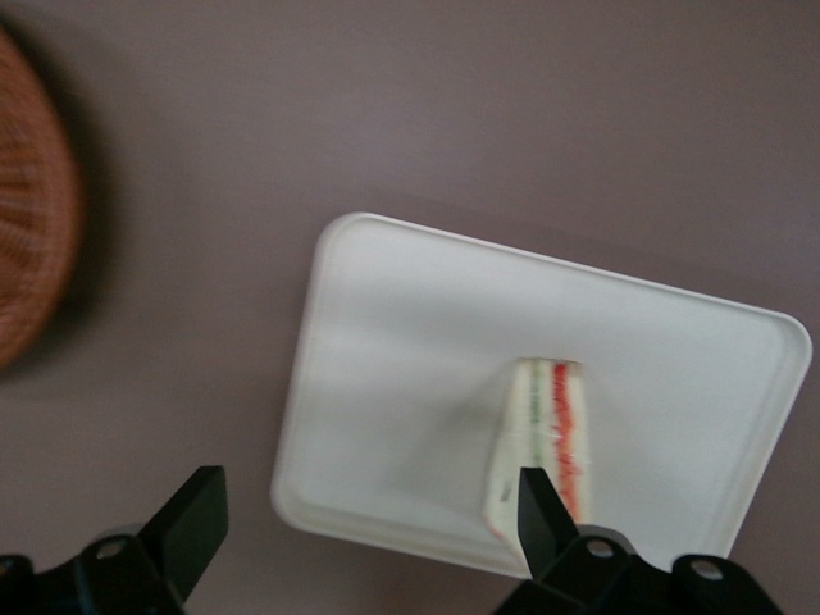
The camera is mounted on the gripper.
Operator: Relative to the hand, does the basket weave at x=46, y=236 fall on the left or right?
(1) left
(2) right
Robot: (1)
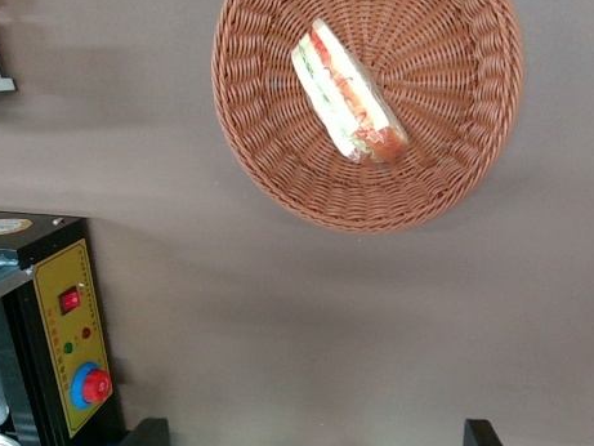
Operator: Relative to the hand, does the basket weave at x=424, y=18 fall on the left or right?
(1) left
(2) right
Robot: (2)
